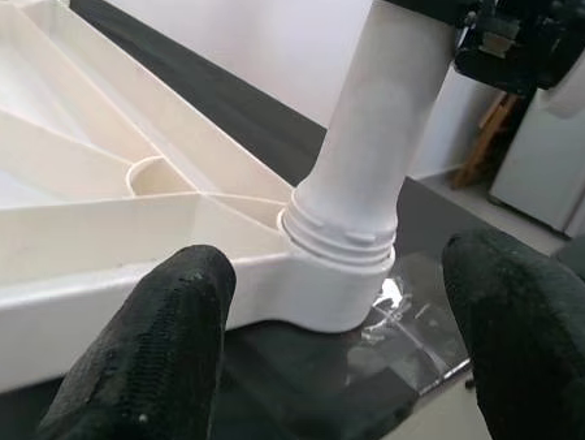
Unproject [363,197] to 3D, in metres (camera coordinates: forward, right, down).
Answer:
(0.235, 0.031, -0.010)

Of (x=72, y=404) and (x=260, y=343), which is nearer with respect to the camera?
(x=72, y=404)

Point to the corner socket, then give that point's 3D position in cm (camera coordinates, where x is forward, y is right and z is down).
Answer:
(332,271), at (24.0, 1.8, 2.3)

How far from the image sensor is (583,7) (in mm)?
161

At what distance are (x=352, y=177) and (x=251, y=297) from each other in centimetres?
6.8

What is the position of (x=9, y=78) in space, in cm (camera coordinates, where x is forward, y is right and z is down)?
(37.4, -19.9, -9.9)

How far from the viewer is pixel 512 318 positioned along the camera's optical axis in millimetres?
72

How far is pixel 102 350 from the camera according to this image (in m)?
0.068

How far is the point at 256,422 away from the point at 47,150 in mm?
167

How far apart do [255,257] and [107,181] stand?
3.30 inches

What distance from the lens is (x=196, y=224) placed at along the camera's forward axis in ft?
0.798

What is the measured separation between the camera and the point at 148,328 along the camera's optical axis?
70mm

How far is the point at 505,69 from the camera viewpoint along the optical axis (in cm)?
18.1

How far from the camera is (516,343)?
2.78 inches

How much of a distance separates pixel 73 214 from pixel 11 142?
0.344 ft

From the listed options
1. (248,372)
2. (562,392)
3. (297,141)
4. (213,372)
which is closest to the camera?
(562,392)

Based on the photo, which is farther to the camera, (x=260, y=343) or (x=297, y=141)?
(x=297, y=141)

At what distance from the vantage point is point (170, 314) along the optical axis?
0.075m
